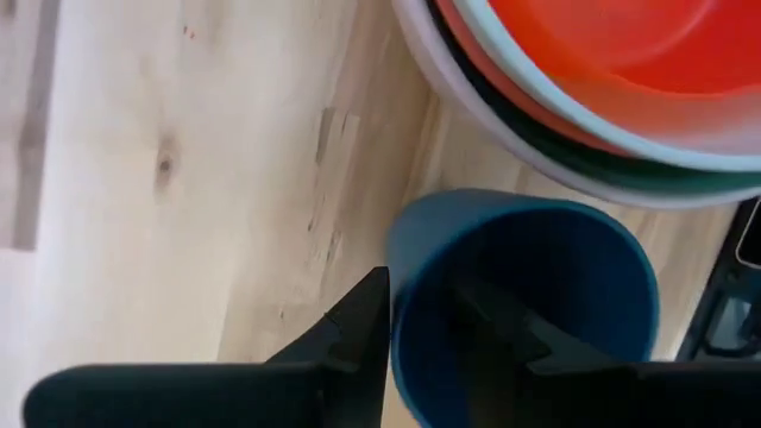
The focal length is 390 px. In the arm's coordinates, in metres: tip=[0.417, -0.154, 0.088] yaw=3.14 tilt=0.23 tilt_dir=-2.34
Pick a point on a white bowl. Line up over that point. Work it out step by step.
White bowl: pixel (429, 49)
Spot straight below the gripper: (375, 222)
Gap right in the image ≈ 0.002 m
Gap up in the image ≈ 0.064 m
Image right, in the arm's axes = (cos(yaw), sin(yaw)) = (cos(3.14), sin(3.14)) = (-1.000, 0.002)
Image up, in the arm's axes = (-sin(yaw), cos(yaw)) = (-0.002, -1.000)
Move = gap right · image right + gap up · image up = 0.002 · (-1.000, 0.002) + 0.064 · (-0.002, -1.000) = (-0.002, -0.064) m
New position = tip + move = (0.417, -0.154) + (-0.002, -0.064) = (0.415, -0.218) m
Distance to move = √((-0.002)² + (-0.064)²) = 0.064 m
Lined up before the move (within 0.02 m)? 0.064 ≥ 0.02, so no
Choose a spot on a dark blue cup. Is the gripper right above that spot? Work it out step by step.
Dark blue cup: pixel (548, 247)
Spot straight below the gripper: (375, 222)
Gap right in the image ≈ 0.054 m
Gap up in the image ≈ 0.003 m
Image right, in the arm's axes = (cos(yaw), sin(yaw)) = (cos(3.14), sin(3.14)) = (-1.000, 0.002)
Image up, in the arm's axes = (-sin(yaw), cos(yaw)) = (-0.002, -1.000)
Move = gap right · image right + gap up · image up = 0.054 · (-1.000, 0.002) + 0.003 · (-0.002, -1.000) = (-0.054, -0.003) m
New position = tip + move = (0.417, -0.154) + (-0.054, -0.003) = (0.363, -0.157) m
Distance to move = √((-0.054)² + (-0.003)²) = 0.054 m
Lined up (within 0.02 m)? 0.054 ≥ 0.02, so no
